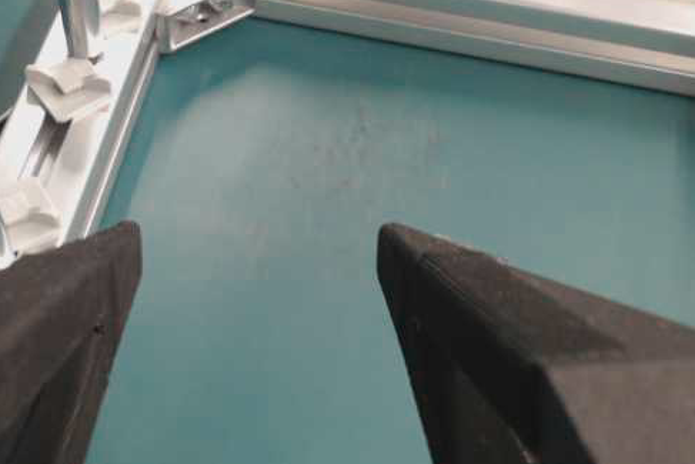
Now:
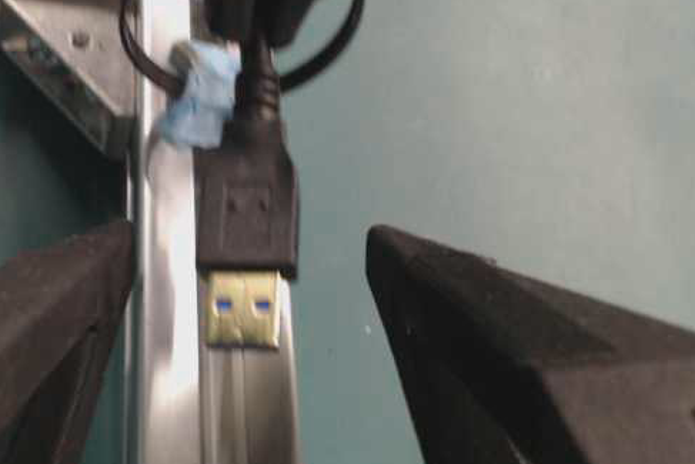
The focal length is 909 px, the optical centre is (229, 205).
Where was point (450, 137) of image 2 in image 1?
out of view
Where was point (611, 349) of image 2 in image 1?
on the gripper
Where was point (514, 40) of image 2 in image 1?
out of view
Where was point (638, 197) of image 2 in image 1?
out of view
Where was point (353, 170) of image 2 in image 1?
out of view
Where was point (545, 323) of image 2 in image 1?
on the gripper
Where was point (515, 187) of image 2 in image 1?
out of view
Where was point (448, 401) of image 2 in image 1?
on the gripper
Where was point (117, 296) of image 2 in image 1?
on the gripper
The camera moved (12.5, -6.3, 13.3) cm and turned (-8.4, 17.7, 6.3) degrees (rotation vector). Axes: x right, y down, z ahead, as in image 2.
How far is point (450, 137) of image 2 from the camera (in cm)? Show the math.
Same point in image 1: out of view, so can't triangulate
Estimated depth ≈ 24.3 cm
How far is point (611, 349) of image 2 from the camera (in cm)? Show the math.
Same point in image 1: it moves with the camera, so can't triangulate
Estimated depth ≈ 9.3 cm
